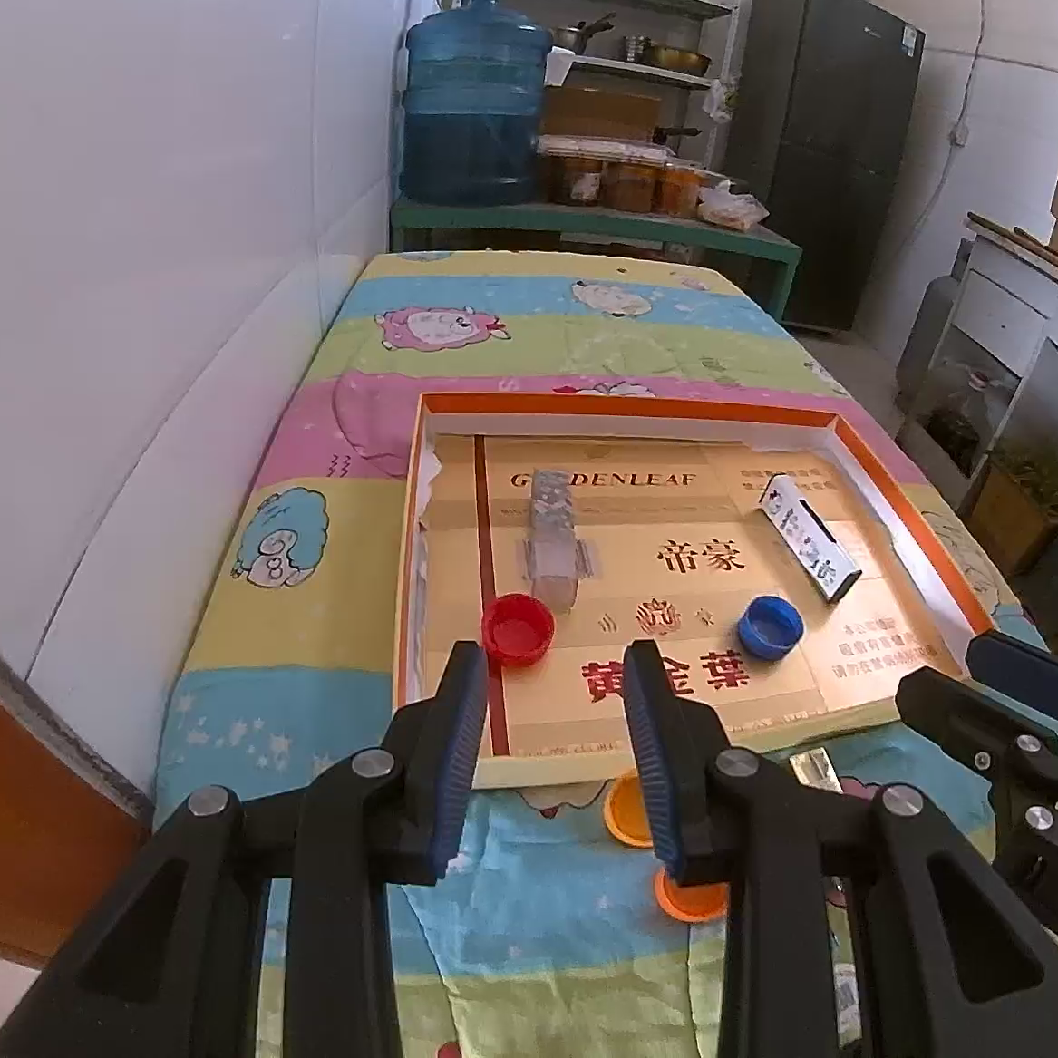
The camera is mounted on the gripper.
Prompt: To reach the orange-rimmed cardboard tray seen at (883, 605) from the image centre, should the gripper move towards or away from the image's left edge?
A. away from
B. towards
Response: A

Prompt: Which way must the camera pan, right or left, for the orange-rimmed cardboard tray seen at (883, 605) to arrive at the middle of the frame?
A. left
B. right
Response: B

